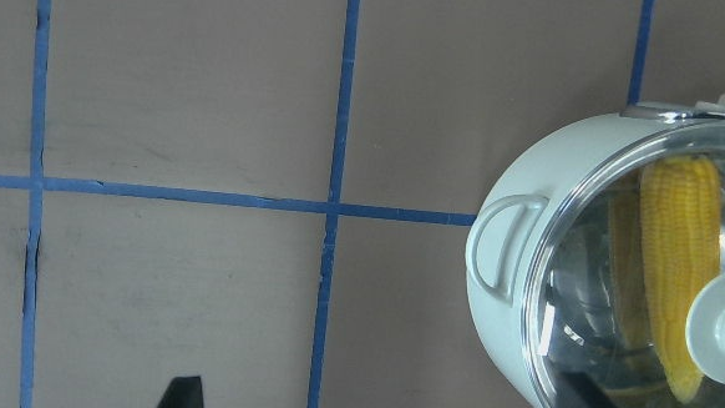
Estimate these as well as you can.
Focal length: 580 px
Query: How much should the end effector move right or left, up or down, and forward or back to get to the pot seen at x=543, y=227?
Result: 12.0 cm right, 0.7 cm up and 19.9 cm forward
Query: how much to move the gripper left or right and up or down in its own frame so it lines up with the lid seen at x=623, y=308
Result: 21.7 cm right and 7.3 cm down
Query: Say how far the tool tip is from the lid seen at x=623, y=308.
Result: Roughly 36.5 cm
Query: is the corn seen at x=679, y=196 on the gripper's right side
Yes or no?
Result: Yes
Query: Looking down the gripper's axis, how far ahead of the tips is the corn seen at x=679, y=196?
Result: Roughly 24.1 cm
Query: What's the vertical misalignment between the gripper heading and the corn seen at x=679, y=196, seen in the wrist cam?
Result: 2.1 cm up
